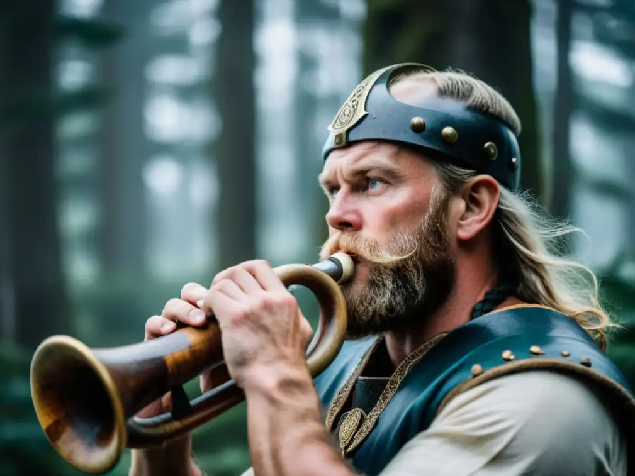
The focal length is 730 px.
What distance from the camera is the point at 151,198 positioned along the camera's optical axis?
25.9 meters

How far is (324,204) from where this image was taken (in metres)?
6.38

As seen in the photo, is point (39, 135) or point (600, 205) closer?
point (39, 135)

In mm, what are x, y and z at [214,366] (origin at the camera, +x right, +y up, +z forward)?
(-309, -385, 2192)

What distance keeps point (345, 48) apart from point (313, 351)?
18187 millimetres

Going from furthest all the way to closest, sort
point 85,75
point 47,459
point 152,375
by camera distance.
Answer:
point 85,75
point 47,459
point 152,375

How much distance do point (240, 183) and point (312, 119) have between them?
60.8ft

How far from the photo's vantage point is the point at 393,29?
5519 mm

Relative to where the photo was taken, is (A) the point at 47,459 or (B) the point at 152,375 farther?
(A) the point at 47,459

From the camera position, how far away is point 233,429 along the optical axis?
6.73m

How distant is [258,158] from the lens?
416 inches

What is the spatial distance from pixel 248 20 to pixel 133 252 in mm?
10732

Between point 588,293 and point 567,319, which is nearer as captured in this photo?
point 567,319

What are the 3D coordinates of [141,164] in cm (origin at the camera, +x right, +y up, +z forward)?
(-484, 203, 2017)

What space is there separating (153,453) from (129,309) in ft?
39.4

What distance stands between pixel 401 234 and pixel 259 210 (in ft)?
26.2

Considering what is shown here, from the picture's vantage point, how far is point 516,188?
9.42ft

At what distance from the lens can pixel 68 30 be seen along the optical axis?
8.91 metres

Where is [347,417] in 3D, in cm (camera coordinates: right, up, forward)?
(11, -65, 266)

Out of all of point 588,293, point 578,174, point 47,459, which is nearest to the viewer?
point 588,293

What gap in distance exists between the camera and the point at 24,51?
9486 millimetres

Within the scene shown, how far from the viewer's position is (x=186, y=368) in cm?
209

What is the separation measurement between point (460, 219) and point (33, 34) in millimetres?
8252
